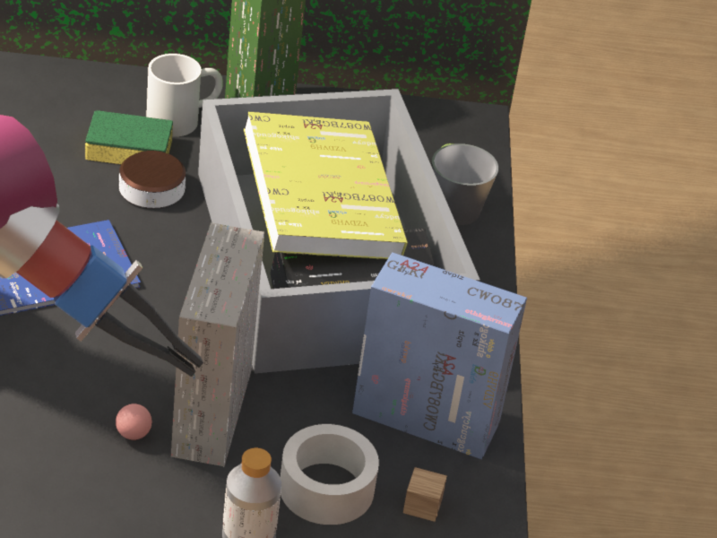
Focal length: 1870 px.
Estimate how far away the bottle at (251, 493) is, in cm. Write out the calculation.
True span ≈ 5.6 cm
Edge pixels: (226, 491), (280, 496)
Span in the image = √((280 - 226)² + (496 - 491)²) = 54 px
Distance = focal length × true span / span in the image = 1870 × 5.6 / 54 = 193.9 cm
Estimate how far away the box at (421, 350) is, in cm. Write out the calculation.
True span ≈ 16.9 cm
Edge pixels: (364, 331), (508, 379)
Span in the image = √((508 - 364)² + (379 - 331)²) = 152 px
Distance = focal length × true span / span in the image = 1870 × 16.9 / 152 = 207.9 cm
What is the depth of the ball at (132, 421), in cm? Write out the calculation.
True span ≈ 3.9 cm
Edge pixels: (116, 421), (151, 421)
Span in the image = 151 - 116 = 35 px
Distance = focal length × true span / span in the image = 1870 × 3.9 / 35 = 208.4 cm
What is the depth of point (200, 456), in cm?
207.0
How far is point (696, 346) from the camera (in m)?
3.546
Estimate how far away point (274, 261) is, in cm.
226.1
